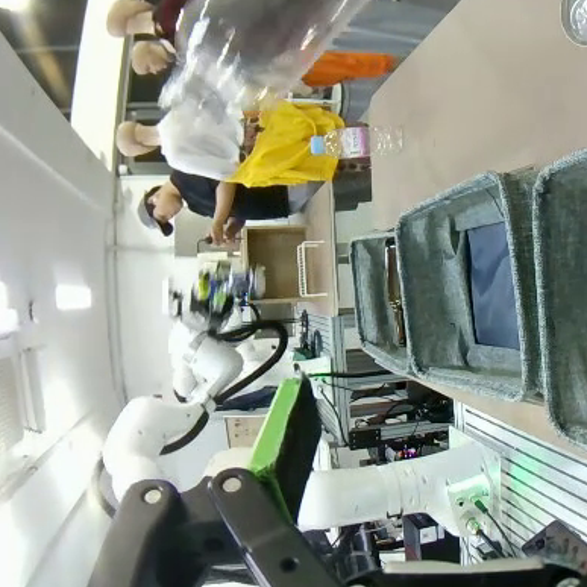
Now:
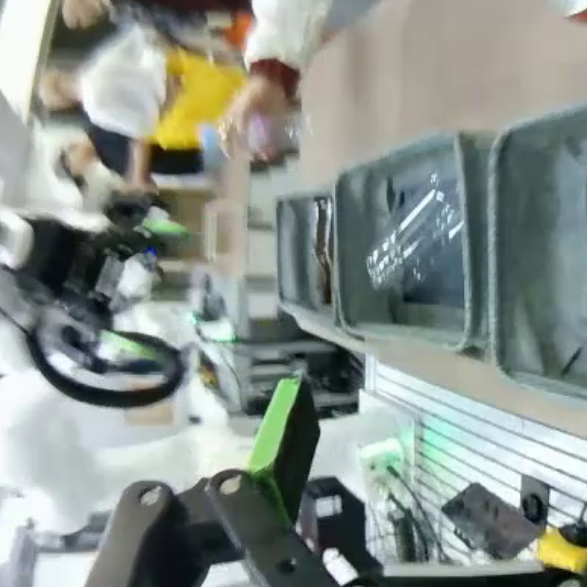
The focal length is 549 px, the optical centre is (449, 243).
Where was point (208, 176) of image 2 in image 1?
[295, 213]
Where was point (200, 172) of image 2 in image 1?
[286, 209]
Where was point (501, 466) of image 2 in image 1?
[583, 502]
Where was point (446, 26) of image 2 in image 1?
[493, 57]
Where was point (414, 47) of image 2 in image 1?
[465, 81]
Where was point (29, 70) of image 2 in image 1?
[110, 118]
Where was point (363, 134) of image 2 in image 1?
[426, 171]
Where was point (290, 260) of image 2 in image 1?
[368, 302]
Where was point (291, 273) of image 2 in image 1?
[370, 316]
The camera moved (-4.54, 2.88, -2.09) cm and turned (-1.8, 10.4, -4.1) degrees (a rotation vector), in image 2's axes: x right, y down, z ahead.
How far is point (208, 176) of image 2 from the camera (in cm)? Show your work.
Same point in image 1: (295, 213)
Lens distortion: too large to triangulate
Estimated depth ≈ 282.7 cm
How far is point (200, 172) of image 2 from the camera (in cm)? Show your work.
Same point in image 1: (286, 209)
Lens distortion: too large to triangulate
Estimated depth ≈ 281.4 cm
